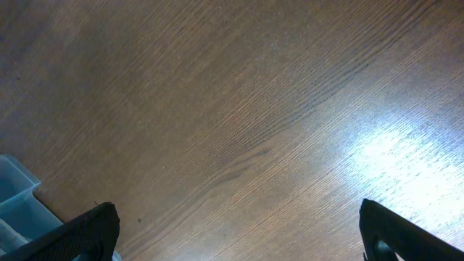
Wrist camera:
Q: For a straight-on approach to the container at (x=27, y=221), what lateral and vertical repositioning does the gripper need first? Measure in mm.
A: left 292 mm, down 188 mm
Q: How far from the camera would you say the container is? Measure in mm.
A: approx. 335 mm
